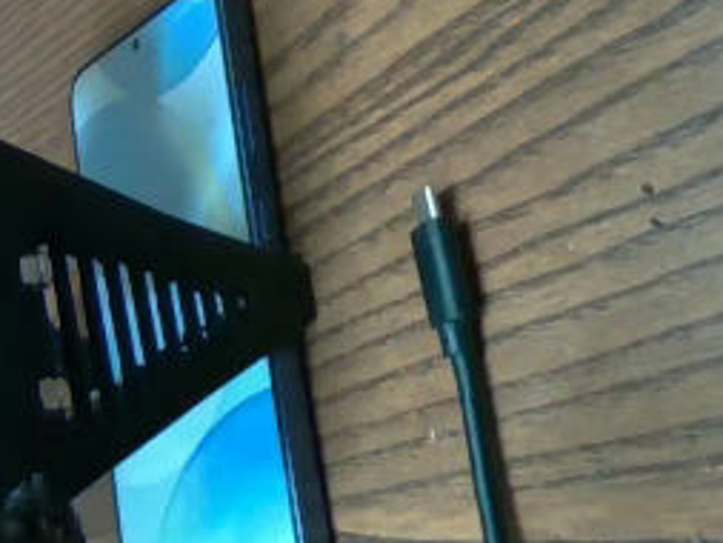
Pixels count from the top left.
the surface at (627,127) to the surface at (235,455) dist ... 119 millimetres.
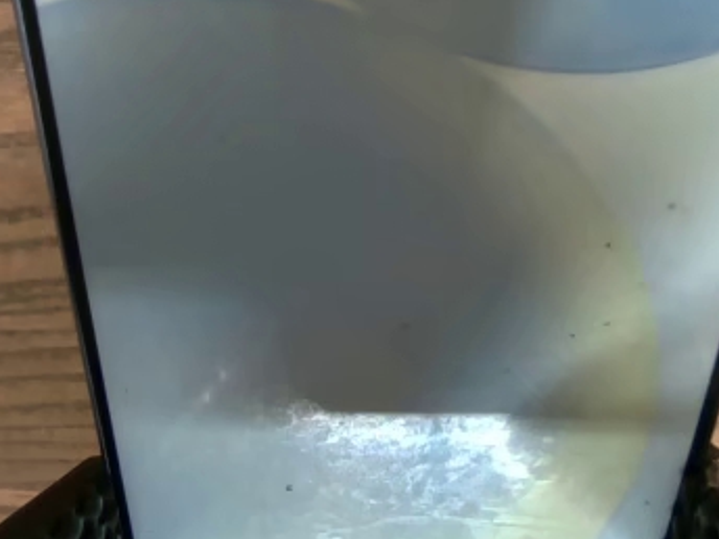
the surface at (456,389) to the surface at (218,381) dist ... 27 millimetres.
